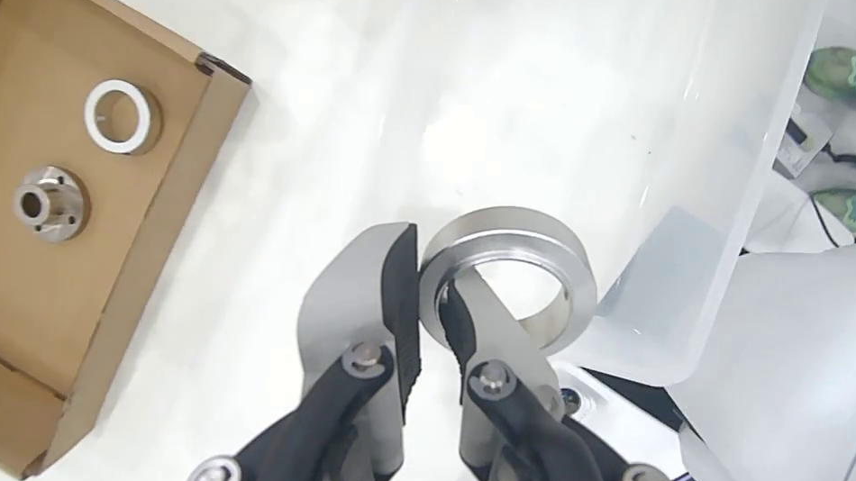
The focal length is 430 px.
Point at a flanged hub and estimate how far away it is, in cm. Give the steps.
Pixel: (50, 204)
Endpoints: (33, 231), (71, 174)
Apparent span = sqrt((71 - 33)^2 + (231 - 174)^2) = 69 px
True span ≈ 4.9 cm
Depth = focal length * true span / apparent span = 430 * 4.9 / 69 = 30.5 cm
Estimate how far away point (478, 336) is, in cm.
10.5
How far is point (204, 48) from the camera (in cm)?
29.6
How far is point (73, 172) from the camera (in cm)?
31.1
